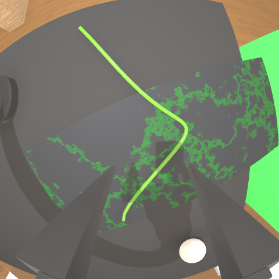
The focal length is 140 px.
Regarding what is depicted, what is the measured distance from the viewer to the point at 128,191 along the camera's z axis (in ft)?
0.743

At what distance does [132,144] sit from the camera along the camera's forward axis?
21.0 centimetres

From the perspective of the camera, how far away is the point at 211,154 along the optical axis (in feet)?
0.719

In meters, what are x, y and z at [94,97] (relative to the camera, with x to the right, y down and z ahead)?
(-0.066, -0.061, 0.196)

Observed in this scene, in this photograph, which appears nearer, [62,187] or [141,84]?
[141,84]

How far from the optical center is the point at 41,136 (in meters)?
0.204

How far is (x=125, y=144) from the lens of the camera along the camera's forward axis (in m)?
0.210

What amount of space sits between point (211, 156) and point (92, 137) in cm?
19.4

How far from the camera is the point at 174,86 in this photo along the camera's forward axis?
19.5 cm

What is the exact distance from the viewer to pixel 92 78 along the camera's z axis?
0.623 ft

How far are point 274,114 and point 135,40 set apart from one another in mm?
310

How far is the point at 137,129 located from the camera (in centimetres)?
20.6

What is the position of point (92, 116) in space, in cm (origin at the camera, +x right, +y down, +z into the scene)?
(-6.8, -3.3, 20.0)

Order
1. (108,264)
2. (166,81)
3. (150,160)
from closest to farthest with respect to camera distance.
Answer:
(166,81) < (150,160) < (108,264)

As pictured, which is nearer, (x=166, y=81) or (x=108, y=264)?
(x=166, y=81)

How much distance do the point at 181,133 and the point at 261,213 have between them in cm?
67.9

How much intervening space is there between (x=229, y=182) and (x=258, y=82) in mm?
208
